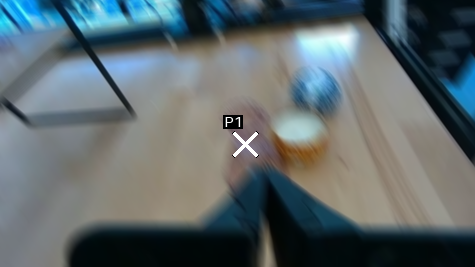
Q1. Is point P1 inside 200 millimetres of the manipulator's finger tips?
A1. yes

